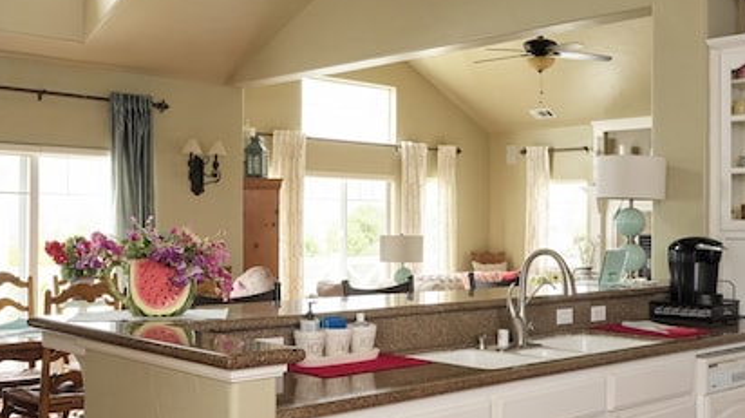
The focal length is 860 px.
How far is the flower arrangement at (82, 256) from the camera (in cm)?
259.7
